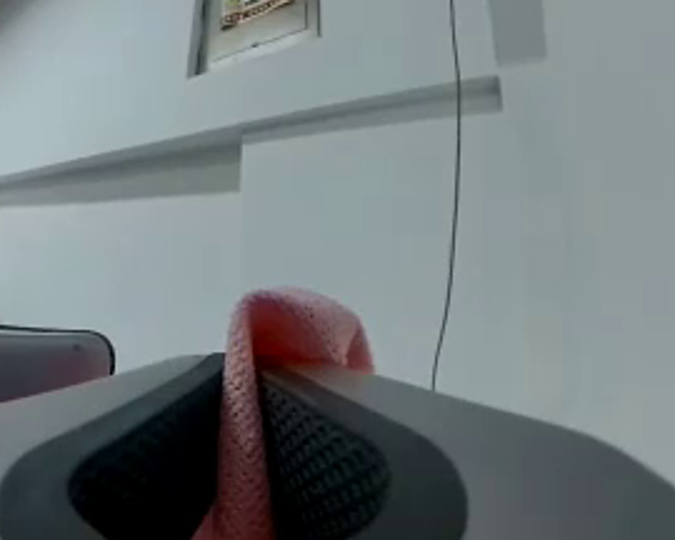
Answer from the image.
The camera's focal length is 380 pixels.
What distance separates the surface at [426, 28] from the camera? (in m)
0.729
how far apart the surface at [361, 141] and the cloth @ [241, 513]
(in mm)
843
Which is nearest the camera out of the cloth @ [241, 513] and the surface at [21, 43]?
cloth @ [241, 513]
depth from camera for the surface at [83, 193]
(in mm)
1397
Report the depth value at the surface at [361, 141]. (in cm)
84.9
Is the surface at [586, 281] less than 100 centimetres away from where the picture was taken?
yes
